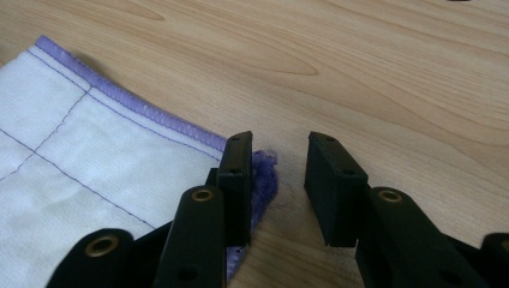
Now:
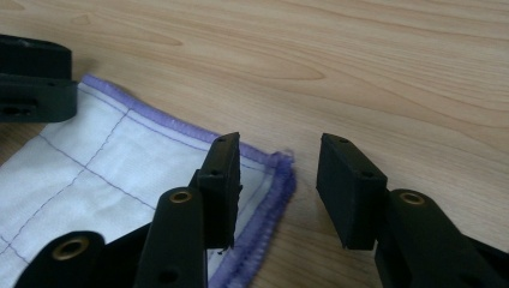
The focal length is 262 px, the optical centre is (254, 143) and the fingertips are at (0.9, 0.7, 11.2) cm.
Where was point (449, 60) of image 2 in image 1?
[447, 69]
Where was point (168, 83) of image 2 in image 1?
[144, 62]
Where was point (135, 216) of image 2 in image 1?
[93, 214]
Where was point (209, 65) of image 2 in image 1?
[193, 47]
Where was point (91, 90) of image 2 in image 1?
[43, 55]
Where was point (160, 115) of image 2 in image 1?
[130, 98]
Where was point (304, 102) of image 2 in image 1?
[294, 99]
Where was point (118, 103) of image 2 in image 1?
[77, 77]
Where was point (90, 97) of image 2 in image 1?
[41, 65]
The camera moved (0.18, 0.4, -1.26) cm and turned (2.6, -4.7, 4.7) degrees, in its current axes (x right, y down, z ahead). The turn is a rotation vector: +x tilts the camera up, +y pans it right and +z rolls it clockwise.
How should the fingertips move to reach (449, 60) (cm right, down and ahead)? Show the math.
In image 1: (447, 69)
Lens distortion: small
With the camera's turn undone = (447, 69) rotated by (-2.6, 4.7, -4.7) degrees = (473, 60)
Parallax in x = 473 - 449 = 24 px
Pixels from centre = 473 - 254 = 219 px
Depth = (focal length * move right - pixels from centre * move ahead) / parallax = (262 * 0.18 - 219 * (-1.26)) / 24 = (47.16 - (-275.94)) / 24 = 323.1 / 24 = 13.5 cm
Right of the camera ≈ 10.2 cm
Down from the camera ≈ -4.3 cm
From the fingertips = (right, down, depth) - fingertips = (10.2, -4.3, 13.5) - (0.9, 0.7, 11.2) = (9.3, -5.0, 2.3) cm
Between the fingers? no
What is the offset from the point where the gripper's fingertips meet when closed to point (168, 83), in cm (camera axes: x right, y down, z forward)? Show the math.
In image 1: (144, 62)
Lens distortion: small
With the camera's turn undone = (144, 62) rotated by (-2.6, 4.7, -4.7) degrees = (164, 85)
Parallax in x = 164 - 168 = -4 px, too small to triangulate
Depth by eye ≈ 16.3 cm
Right of the camera = (x - centre x) * depth / focal length = (168 - 254) * 16.3 / 262 = -5.4 cm
Down from the camera = (y - centre y) * depth / focal length = (83 - 143) * 16.3 / 262 = -3.7 cm
From the fingertips = (right, down, depth) - fingertips = (-5.4, -3.7, 16.3) - (0.9, 0.7, 11.2) = (-6.3, -4.4, 5.1) cm
Between the fingers? no
